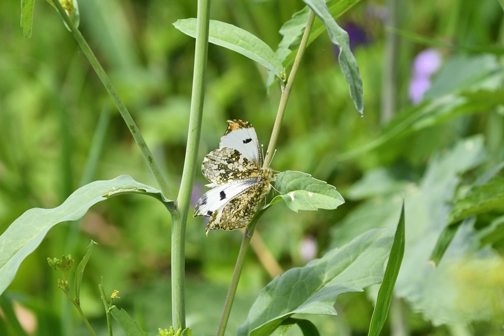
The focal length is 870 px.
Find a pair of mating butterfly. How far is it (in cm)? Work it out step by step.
Pixel: (234, 178)
Edges: (224, 229), (246, 121)
Apparent size = √((246 - 224)² + (229 - 121)²) = 110 px
True size ≈ 4.1 cm
Distance from the camera = focal length · true size / apparent size = 870 · 4.1 / 110 = 32.4 cm
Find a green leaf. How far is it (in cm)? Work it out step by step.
Pixel: (389, 278)
Edges: (375, 335), (404, 202)
Apparent size = √((404 - 375)² + (335 - 202)²) = 136 px
True size ≈ 4.9 cm
Distance from the camera = focal length · true size / apparent size = 870 · 4.9 / 136 = 31.3 cm
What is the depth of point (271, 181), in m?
0.319
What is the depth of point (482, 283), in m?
0.322
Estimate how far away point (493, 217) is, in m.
0.416
